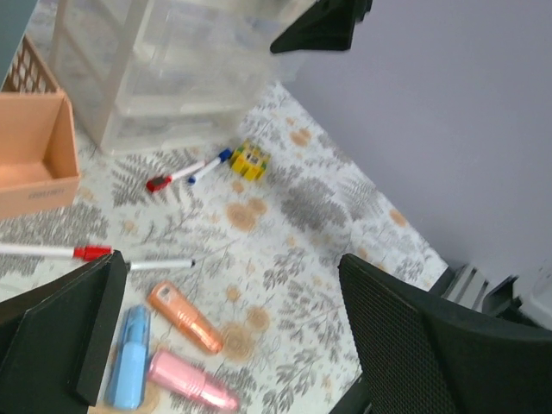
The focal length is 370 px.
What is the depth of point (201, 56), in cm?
41.1
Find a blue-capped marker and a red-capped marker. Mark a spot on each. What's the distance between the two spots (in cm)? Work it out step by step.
Blue-capped marker: pixel (125, 390), depth: about 28.2 cm
Red-capped marker: pixel (3, 247), depth: about 30.9 cm
Gap in the image plane: about 15.3 cm
Depth gap = 30.9 - 28.2 = 2.7 cm
Distance = sqrt(gap in the image plane^2 + depth gap^2) = sqrt(15.3^2 + 2.7^2) = 15.5 cm
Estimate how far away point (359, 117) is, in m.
0.802
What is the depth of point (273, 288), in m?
0.439
